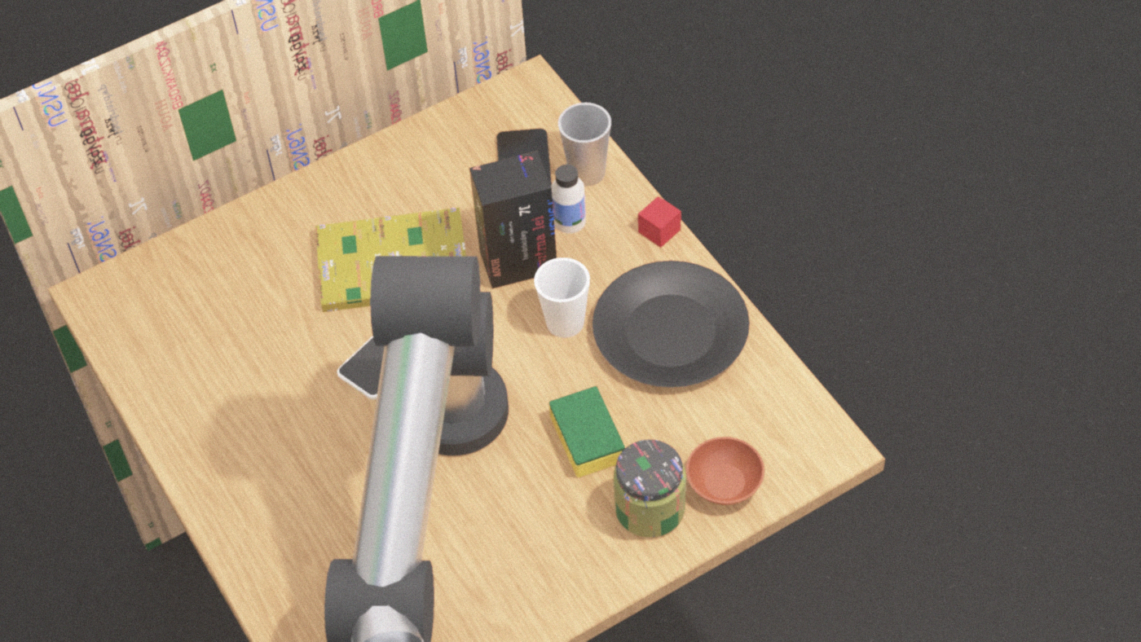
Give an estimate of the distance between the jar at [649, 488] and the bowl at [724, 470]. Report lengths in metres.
approx. 0.15 meters
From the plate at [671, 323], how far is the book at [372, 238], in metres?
approx. 0.42 meters
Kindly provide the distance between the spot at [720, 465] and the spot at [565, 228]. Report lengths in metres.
approx. 0.42 meters
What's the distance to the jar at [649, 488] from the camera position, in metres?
approx. 2.30 meters
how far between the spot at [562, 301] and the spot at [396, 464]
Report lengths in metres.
approx. 0.39 meters
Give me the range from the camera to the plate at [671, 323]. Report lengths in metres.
approx. 2.56 meters
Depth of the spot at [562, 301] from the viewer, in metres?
approx. 2.48 meters
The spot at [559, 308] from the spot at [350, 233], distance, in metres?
approx. 0.34 meters
